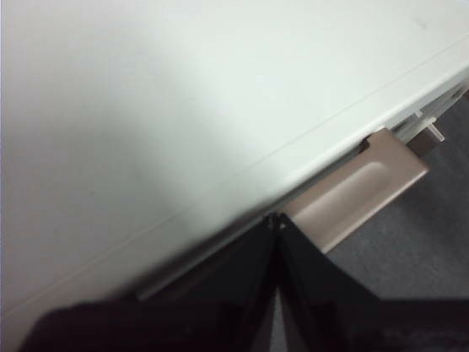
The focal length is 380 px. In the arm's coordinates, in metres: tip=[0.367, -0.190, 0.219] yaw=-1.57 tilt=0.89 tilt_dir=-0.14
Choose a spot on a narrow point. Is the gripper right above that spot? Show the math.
Narrow point: pixel (274, 226)
Where the gripper would land: (275, 249)
Gap right in the picture ≈ -0.002 m
Gap up in the picture ≈ 0.003 m
Picture right, in the arm's axes = (cos(yaw), sin(yaw)) = (cos(-1.57), sin(-1.57)) = (0.001, -1.000)
Picture up, in the arm's axes = (-sin(yaw), cos(yaw)) = (1.000, 0.001)
Move = gap right · picture right + gap up · picture up = -0.002 · (0.001, -1.000) + 0.003 · (1.000, 0.001) = (0.003, 0.002) m
Target = tip + move = (0.367, -0.190) + (0.003, 0.002) = (0.370, -0.188) m
Distance to move = √(0.003² + 0.002²) = 0.004 m
Lined up (within 0.02 m)? 0.004 < 0.02, so yes
